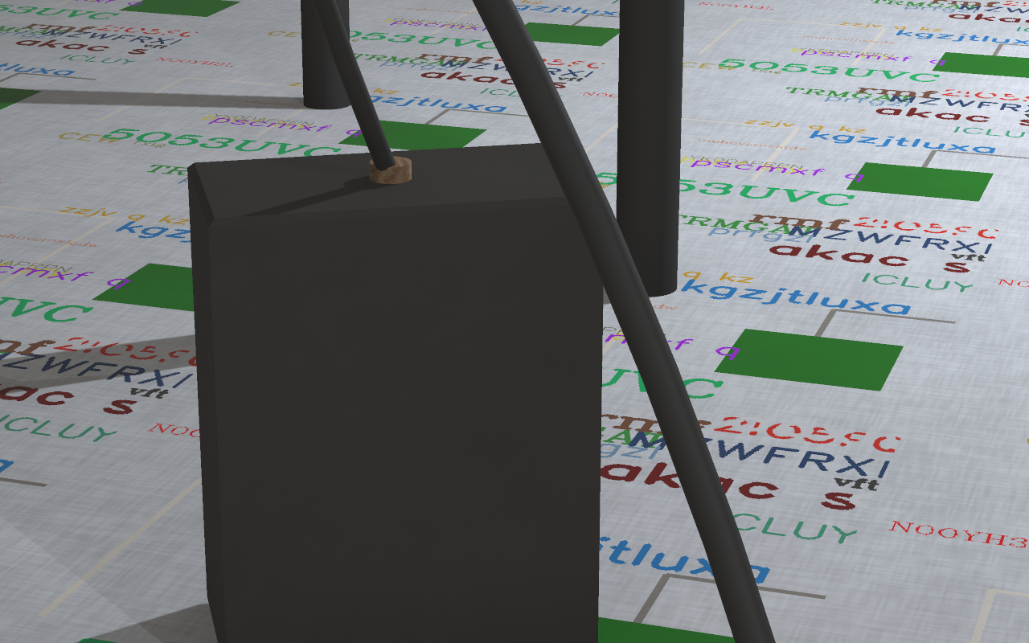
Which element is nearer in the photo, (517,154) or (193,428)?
(517,154)

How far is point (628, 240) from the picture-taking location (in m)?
1.031

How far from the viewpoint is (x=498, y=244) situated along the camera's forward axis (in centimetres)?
66.2

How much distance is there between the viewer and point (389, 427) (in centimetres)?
67.3

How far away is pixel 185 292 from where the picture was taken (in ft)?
3.418

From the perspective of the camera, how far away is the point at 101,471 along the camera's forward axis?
2.782ft

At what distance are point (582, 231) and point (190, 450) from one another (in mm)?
524

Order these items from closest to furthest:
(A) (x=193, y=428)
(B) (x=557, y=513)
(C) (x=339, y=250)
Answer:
(C) (x=339, y=250) → (B) (x=557, y=513) → (A) (x=193, y=428)

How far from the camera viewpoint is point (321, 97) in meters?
1.355

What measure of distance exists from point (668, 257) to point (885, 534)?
26.4cm

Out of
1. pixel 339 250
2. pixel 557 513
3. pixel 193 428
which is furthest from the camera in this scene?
pixel 193 428

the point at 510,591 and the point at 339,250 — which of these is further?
the point at 510,591

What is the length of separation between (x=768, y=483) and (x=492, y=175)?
20.9cm

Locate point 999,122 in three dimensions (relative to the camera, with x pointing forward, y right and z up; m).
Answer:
(1.332, 0.278, 0.114)

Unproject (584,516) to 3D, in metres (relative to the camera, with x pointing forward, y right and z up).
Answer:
(0.696, 0.021, -0.058)

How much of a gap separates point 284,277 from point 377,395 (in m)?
0.045

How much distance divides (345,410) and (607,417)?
24.7 cm

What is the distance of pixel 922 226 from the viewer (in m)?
1.139

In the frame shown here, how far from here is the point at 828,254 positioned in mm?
1096

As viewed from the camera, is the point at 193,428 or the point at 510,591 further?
the point at 193,428

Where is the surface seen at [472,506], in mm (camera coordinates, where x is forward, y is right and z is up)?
(687, -12, -55)

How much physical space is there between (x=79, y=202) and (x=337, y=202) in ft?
1.791

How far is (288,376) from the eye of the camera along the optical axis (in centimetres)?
66.1
